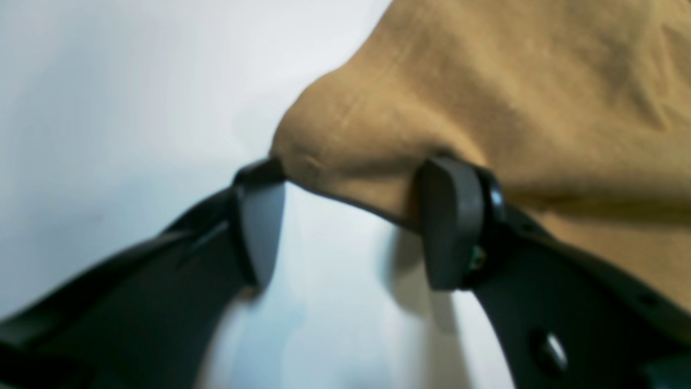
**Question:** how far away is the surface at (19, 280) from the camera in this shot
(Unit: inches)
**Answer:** about 4.3 in

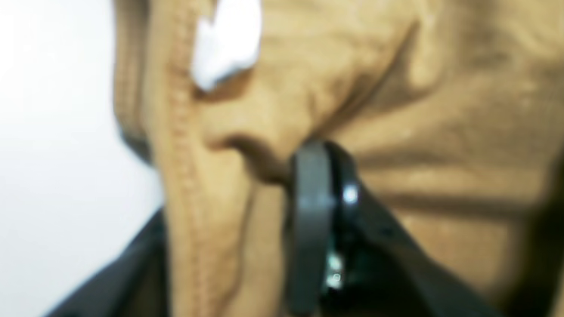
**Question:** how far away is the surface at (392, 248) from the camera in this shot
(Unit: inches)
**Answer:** about 3.3 in

